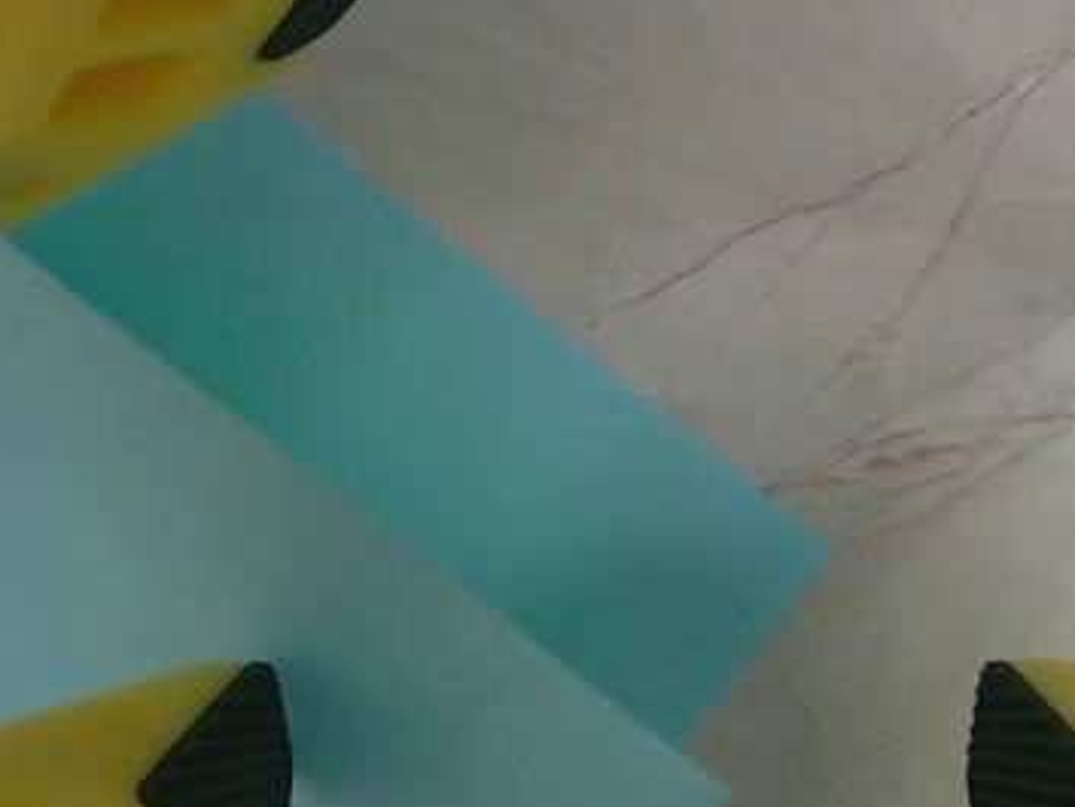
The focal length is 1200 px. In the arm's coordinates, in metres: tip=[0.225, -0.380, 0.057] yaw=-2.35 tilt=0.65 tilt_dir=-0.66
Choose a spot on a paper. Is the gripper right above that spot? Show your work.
Paper: pixel (117, 574)
Going straight down, the gripper lands at: (656, 659)
Offset right in the image ≈ -0.057 m
Offset up in the image ≈ 0.010 m
Image right, in the arm's axes = (cos(yaw), sin(yaw)) = (cos(-2.35), sin(-2.35)) = (-0.703, -0.711)
Image up, in the arm's axes = (-sin(yaw), cos(yaw)) = (0.711, -0.703)
Move = offset right * image right + offset up * image up = -0.057 * (-0.703, -0.711) + 0.010 * (0.711, -0.703) = (0.047, 0.033) m
New position = tip + move = (0.225, -0.380) + (0.047, 0.033) = (0.272, -0.347) m
Distance to move = sqrt(0.047^2 + 0.033^2) = 0.057 m
Lined up (within 0.02 m)? 0.057 >= 0.02, so no
